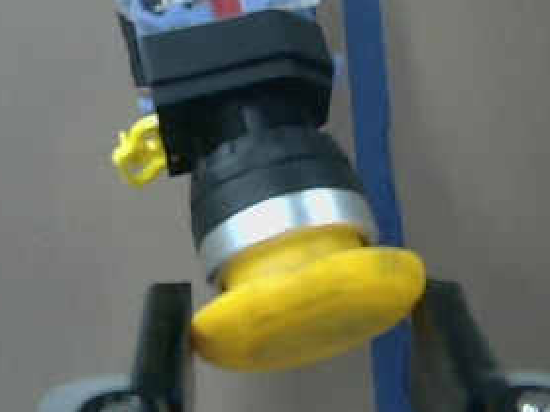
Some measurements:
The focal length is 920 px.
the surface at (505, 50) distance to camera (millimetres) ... 237
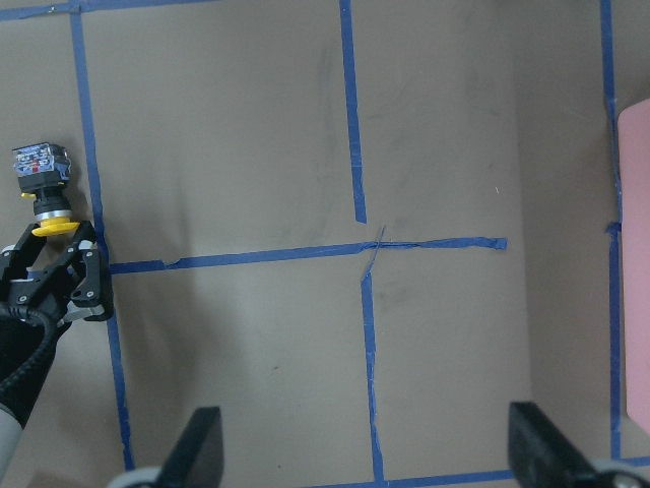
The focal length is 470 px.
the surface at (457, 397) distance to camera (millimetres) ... 457
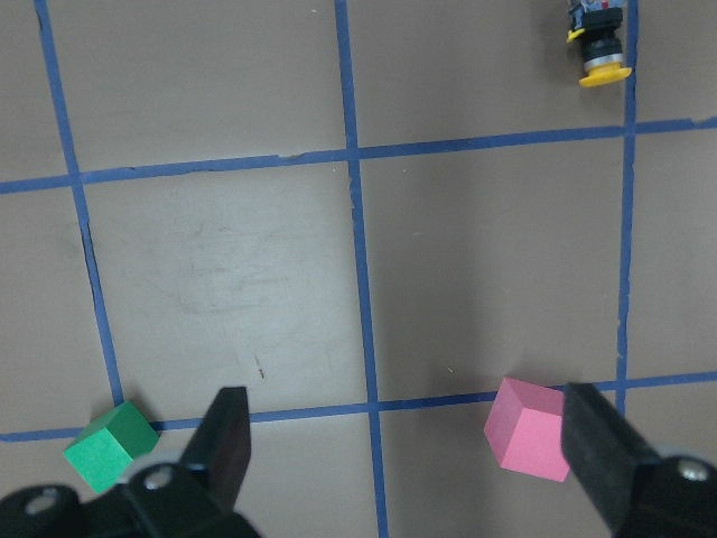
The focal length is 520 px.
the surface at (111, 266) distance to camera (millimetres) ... 462
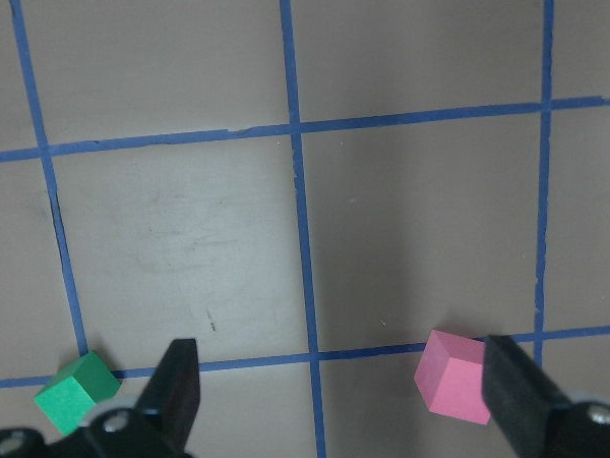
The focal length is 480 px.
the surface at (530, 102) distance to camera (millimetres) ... 448
